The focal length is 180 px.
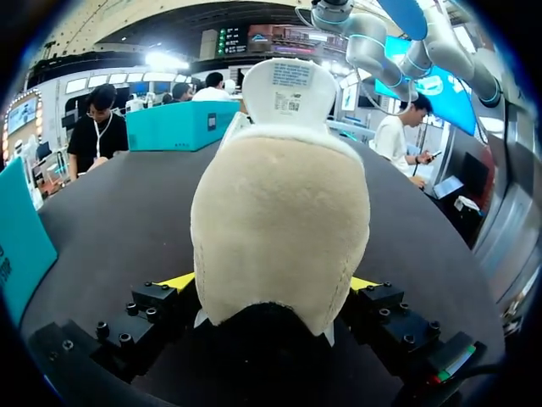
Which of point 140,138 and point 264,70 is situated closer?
point 264,70

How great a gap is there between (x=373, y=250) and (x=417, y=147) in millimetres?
2771

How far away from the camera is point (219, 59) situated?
157.11 inches

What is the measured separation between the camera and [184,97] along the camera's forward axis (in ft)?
5.537

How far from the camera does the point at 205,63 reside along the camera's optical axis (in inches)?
157.77

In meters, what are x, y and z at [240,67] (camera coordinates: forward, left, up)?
(4.177, 0.884, 4.250)

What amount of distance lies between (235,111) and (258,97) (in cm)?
63.8

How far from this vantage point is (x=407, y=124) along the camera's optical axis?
0.840 meters

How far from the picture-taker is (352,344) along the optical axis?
9.0 centimetres

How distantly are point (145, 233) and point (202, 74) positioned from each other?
20.257 ft

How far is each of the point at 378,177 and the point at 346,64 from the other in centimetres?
625.5

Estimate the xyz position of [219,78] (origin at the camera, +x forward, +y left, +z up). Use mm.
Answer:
(1457, 512, 1337)

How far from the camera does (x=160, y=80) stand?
3.869 meters

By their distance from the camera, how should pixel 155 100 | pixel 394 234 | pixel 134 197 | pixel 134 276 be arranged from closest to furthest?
1. pixel 134 276
2. pixel 394 234
3. pixel 134 197
4. pixel 155 100

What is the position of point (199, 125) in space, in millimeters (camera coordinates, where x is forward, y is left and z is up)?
(426, 190, 222)

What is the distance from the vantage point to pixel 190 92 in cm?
178.5

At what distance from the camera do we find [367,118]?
14.111 ft

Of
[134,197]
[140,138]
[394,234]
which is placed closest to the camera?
[394,234]

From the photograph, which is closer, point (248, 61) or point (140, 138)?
point (140, 138)

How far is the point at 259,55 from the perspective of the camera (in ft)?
13.117

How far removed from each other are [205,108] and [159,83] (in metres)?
6.057

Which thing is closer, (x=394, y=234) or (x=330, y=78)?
(x=330, y=78)

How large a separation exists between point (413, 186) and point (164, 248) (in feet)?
1.864
